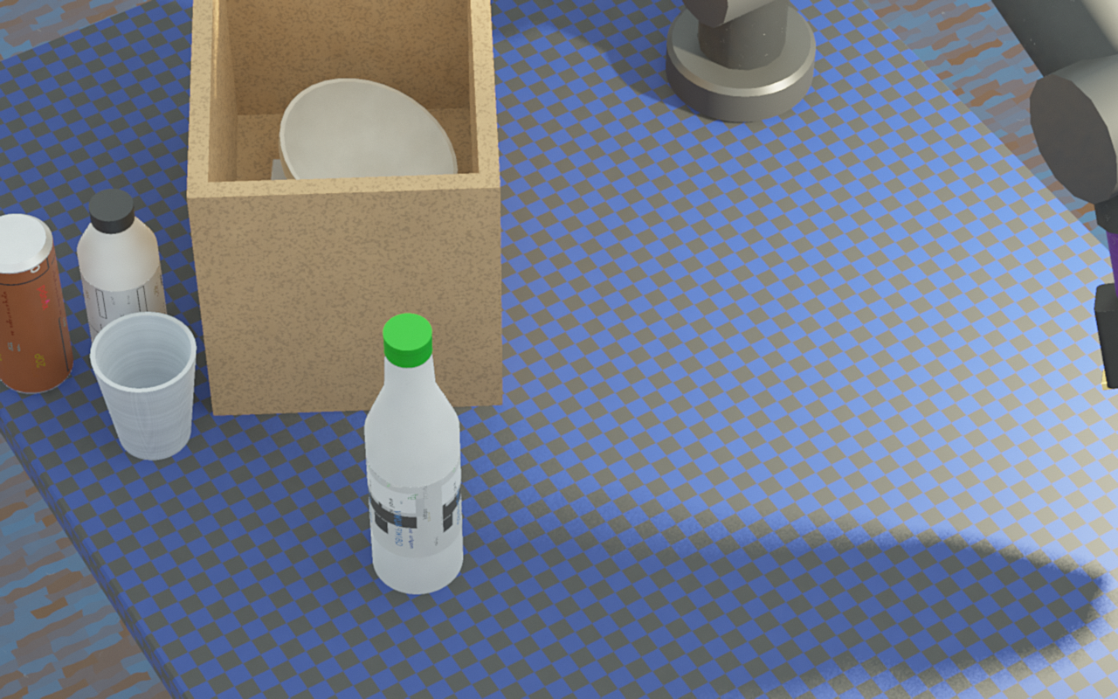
<question>Please verify whether the lens is less than 1 metre from the cup at <147, 381>. Answer yes or no.</question>
<answer>no</answer>
<question>Which is farther out, point <873, 0> or the bottle at <413, 467>?</question>
<answer>point <873, 0></answer>
<question>What's the range from the camera to point <25, 483> (metres)?</question>
<answer>3.17 metres</answer>
<question>Tell me how far into the scene the bowl at <361, 134> sits, measured from the camera. Use metres.</question>
<answer>2.32 metres</answer>
<question>The cup at <147, 381> to the bowl at <361, 134>, how far (metres)?</question>
<answer>0.27 metres</answer>
